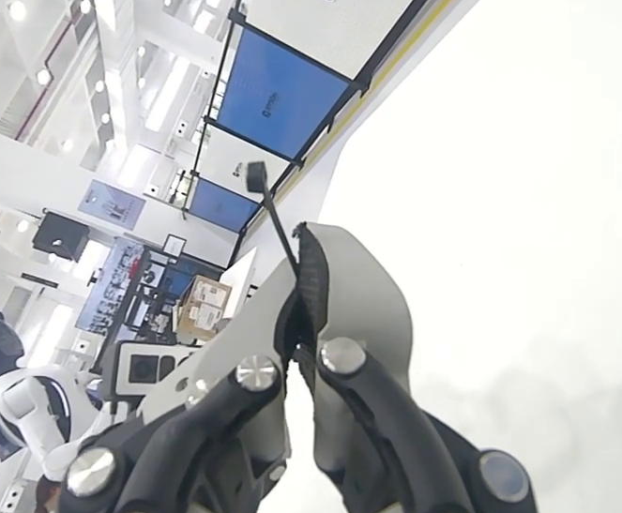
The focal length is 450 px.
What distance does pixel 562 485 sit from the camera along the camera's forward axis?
6.80 inches

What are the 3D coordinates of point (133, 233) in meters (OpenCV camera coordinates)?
(-2.129, -0.296, 5.182)

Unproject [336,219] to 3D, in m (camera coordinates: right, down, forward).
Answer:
(0.040, -0.051, 0.579)

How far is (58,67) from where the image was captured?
20.129 ft

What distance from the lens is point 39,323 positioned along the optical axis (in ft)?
19.01

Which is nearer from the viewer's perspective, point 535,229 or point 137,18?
point 535,229

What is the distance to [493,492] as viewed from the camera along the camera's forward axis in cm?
7.1

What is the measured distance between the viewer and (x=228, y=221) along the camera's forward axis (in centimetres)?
539.8

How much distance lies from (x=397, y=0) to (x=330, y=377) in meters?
2.75

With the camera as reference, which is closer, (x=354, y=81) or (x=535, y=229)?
(x=535, y=229)

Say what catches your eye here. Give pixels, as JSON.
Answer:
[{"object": "zip tie", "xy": [274, 214]}]

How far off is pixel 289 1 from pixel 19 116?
524.5 centimetres

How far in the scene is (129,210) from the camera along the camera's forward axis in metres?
5.17

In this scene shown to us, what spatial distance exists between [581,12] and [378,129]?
0.30 m

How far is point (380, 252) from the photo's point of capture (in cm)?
41.4

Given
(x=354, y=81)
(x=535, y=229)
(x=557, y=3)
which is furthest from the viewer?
(x=354, y=81)

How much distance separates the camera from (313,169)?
3465 millimetres

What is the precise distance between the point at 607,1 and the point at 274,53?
3.01 metres
